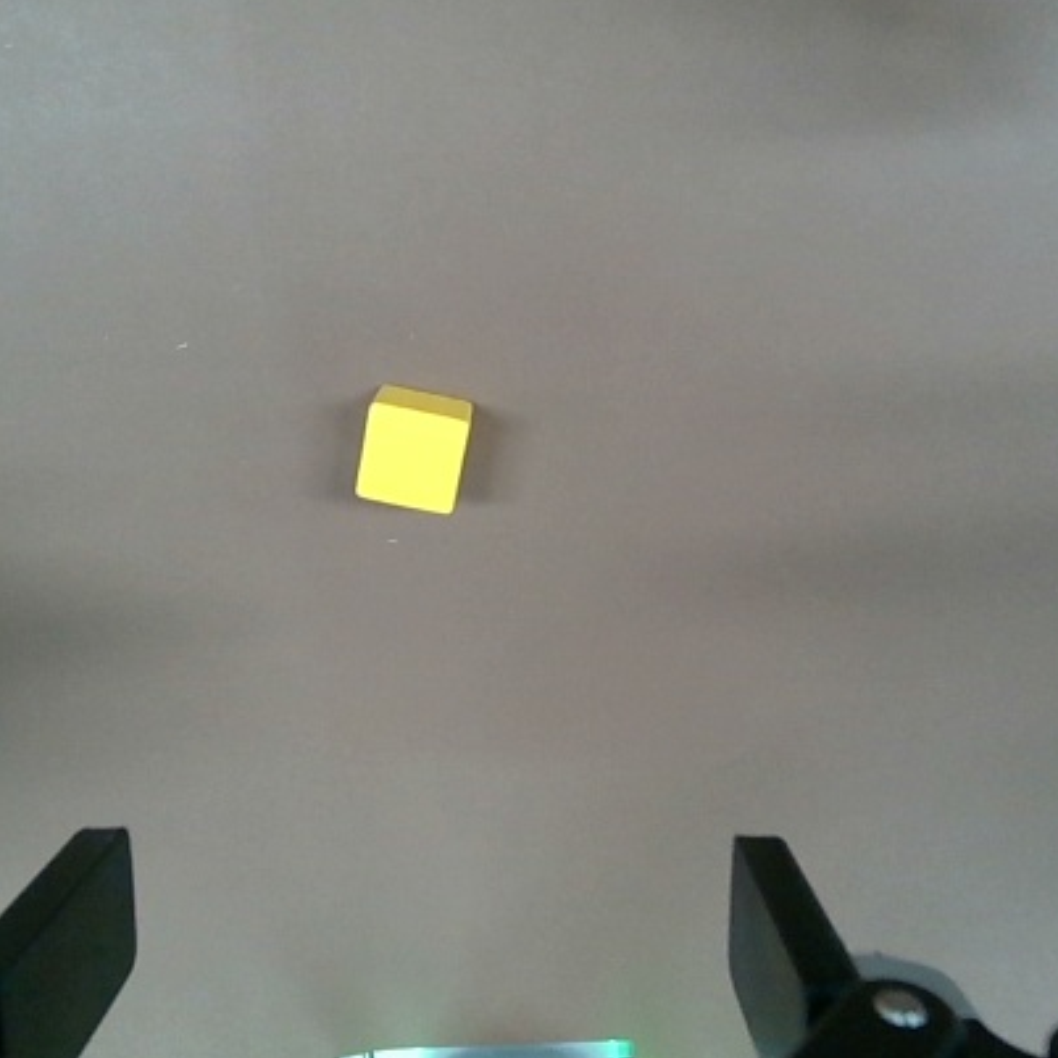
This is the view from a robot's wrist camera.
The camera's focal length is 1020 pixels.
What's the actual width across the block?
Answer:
5.1 cm
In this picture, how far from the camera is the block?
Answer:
50.4 cm
